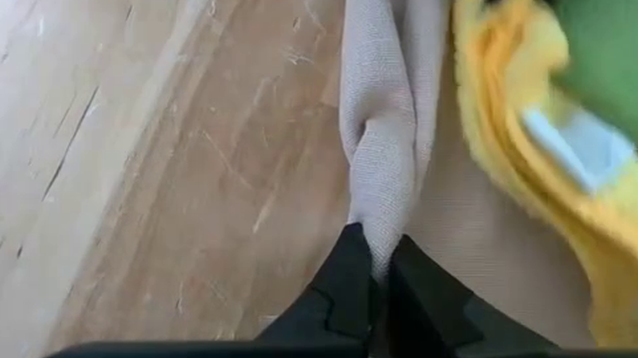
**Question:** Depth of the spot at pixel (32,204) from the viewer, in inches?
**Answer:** 3.6 in.

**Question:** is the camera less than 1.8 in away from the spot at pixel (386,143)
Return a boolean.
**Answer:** False

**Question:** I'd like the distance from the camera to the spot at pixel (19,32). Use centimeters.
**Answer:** 9.7 cm.

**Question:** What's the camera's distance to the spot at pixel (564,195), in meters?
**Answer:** 0.110 m.

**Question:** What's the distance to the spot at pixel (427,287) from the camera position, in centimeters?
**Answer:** 7.5 cm.

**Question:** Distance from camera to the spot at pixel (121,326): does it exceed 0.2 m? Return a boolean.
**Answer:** False

